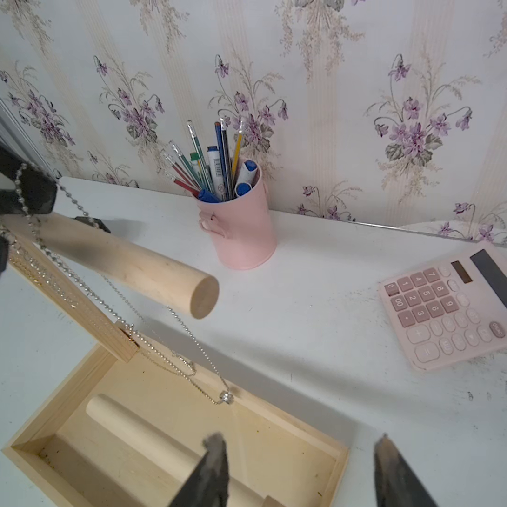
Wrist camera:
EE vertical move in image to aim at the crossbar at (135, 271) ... Up.
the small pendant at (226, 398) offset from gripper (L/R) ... Left by 76 millimetres.
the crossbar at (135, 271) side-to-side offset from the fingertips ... Left by 68 millimetres.
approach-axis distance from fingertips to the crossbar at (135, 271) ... 55 millimetres.
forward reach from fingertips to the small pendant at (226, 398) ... 184 millimetres.
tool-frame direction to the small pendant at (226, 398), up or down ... Down.
